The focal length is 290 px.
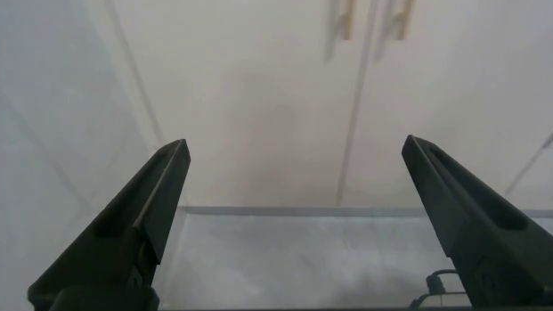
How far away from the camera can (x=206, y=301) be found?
656mm

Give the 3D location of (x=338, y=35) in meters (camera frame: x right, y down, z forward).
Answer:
(0.092, -0.179, 0.436)

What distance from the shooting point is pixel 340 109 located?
0.528 meters

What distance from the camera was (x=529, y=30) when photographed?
0.436 meters

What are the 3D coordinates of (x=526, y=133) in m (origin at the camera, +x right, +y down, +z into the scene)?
(0.493, -0.044, 0.573)

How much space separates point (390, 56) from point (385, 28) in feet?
0.162

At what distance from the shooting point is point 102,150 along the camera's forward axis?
1.488 feet

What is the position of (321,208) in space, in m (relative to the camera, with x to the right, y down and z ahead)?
(0.109, 0.130, 0.724)

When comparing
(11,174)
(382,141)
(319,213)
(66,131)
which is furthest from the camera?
(319,213)

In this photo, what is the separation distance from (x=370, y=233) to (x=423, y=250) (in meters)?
0.139

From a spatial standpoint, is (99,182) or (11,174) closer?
(11,174)

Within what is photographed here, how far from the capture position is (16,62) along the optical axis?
302 millimetres

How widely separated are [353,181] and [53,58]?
56.6cm

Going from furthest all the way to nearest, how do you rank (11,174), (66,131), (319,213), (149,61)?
(319,213) > (149,61) > (66,131) > (11,174)

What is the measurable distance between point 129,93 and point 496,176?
78.7 centimetres

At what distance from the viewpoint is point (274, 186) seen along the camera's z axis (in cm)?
66.2

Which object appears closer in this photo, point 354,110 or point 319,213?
point 354,110

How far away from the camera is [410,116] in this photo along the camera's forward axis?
1.787 ft

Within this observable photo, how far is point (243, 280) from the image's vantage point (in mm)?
694

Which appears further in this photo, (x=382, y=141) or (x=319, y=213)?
(x=319, y=213)

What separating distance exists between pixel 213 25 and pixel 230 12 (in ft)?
0.105

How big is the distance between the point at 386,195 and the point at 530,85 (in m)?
0.342

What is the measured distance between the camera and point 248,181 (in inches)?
25.42
